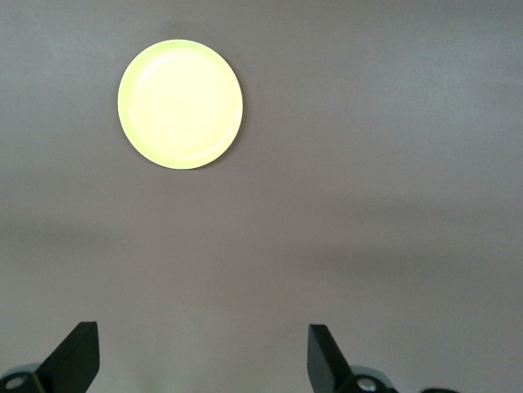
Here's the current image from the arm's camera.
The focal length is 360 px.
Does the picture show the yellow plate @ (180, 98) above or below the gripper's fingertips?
above
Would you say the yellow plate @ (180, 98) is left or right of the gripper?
left
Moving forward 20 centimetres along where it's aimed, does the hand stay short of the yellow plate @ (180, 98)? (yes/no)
yes
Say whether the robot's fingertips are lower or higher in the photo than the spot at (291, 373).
higher
